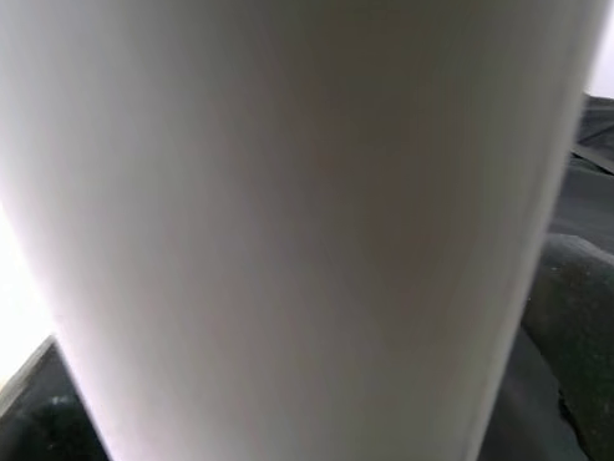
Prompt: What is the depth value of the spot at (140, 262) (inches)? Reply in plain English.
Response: The spot at (140, 262) appears at a camera distance of 2 inches.

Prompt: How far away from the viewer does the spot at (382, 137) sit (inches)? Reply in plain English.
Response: The range from the camera to the spot at (382, 137) is 2 inches.

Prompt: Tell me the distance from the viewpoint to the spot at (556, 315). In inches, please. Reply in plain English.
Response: The spot at (556, 315) lies at roughly 3 inches from the camera.

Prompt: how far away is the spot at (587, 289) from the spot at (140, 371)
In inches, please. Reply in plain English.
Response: Between the spot at (140, 371) and the spot at (587, 289), the distance is 2 inches.

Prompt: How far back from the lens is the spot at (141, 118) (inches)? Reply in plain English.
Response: The spot at (141, 118) appears at a camera distance of 2 inches.

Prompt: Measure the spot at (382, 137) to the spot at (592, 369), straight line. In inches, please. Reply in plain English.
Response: From the spot at (382, 137) to the spot at (592, 369) it is 2 inches.

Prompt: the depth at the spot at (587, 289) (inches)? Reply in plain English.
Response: Seen from the camera, the spot at (587, 289) lies at a depth of 3 inches.

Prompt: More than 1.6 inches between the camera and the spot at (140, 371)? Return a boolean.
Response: true

